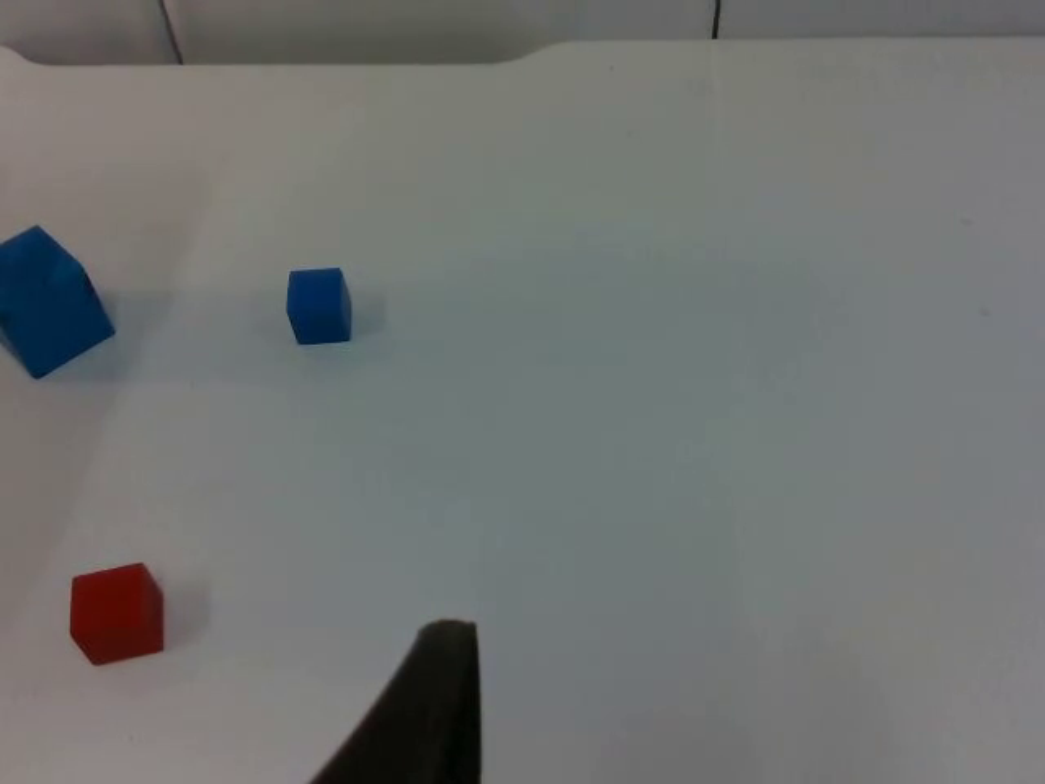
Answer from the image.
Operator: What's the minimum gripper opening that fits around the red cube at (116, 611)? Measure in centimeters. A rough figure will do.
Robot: 4 centimetres
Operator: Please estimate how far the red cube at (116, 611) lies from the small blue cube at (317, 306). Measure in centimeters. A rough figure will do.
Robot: 19 centimetres
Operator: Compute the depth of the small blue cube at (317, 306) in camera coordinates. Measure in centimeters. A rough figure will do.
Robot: 52 centimetres
